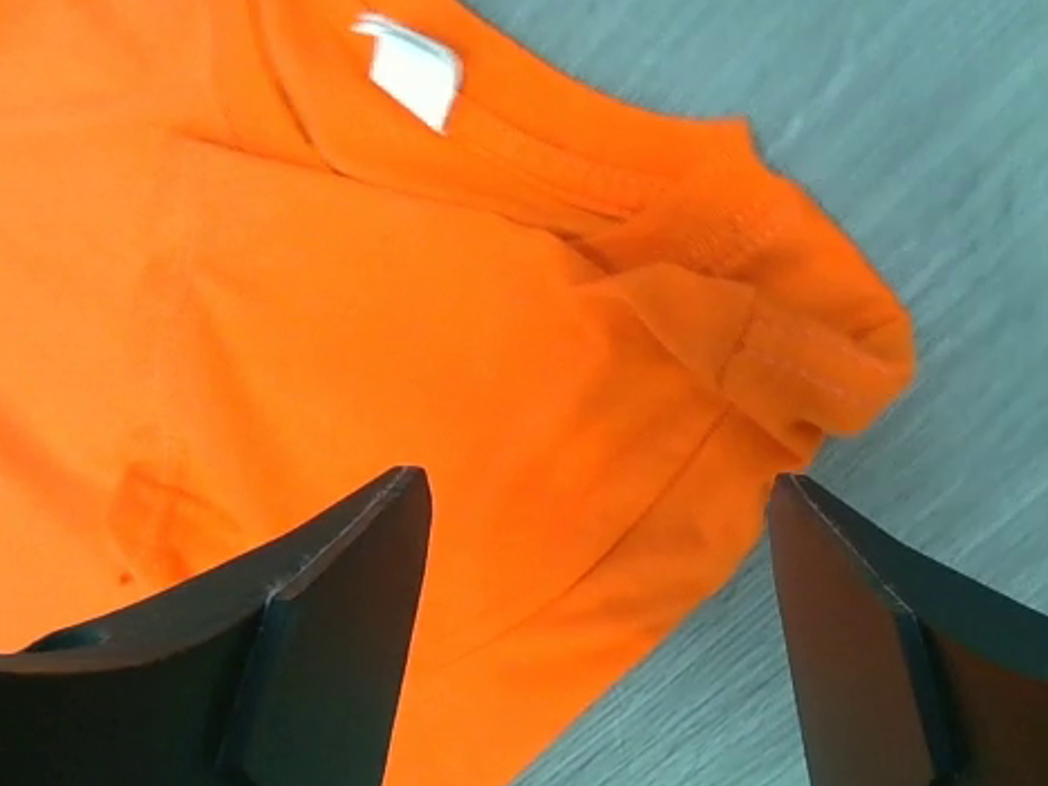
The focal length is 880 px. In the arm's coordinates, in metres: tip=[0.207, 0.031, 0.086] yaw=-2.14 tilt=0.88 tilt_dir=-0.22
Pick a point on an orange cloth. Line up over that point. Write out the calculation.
Orange cloth: pixel (207, 287)
Spot straight below the gripper: (712, 449)
Error right in the image: about -0.160 m
Error up in the image: about 0.041 m
Image right, in the arm's axes = (cos(yaw), sin(yaw)) = (cos(-2.14), sin(-2.14)) = (-0.539, -0.842)
Image up, in the arm's axes = (-sin(yaw), cos(yaw)) = (0.842, -0.539)
Move = error right * image right + error up * image up = -0.160 * (-0.539, -0.842) + 0.041 * (0.842, -0.539) = (0.121, 0.113) m
New position = tip + move = (0.207, 0.031) + (0.121, 0.113) = (0.328, 0.144) m
Distance to move = sqrt(0.121^2 + 0.113^2) = 0.166 m
Lined up before moving (within 0.02 m)? 0.166 >= 0.02, so no
